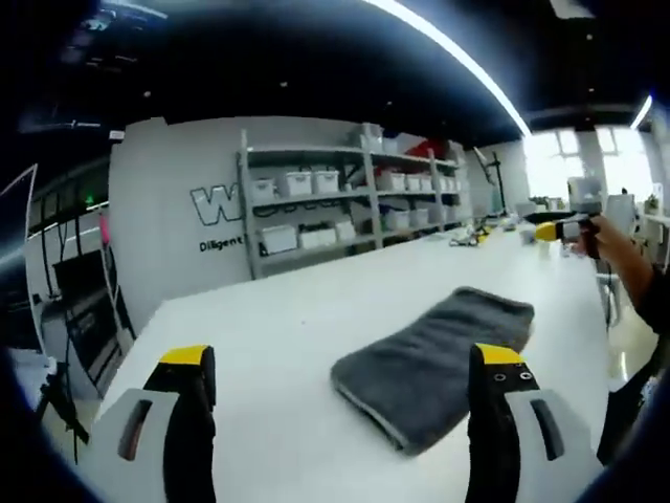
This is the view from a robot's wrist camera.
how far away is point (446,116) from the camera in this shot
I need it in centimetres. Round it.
About 345 cm.
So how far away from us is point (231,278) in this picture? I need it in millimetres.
The camera is 2530 mm from point (231,278).
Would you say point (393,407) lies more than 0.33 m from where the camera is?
no
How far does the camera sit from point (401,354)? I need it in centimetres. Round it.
28 cm from the camera.
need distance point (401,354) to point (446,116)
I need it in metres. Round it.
The distance is about 4.68 m.
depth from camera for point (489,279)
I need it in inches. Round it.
About 22 in.
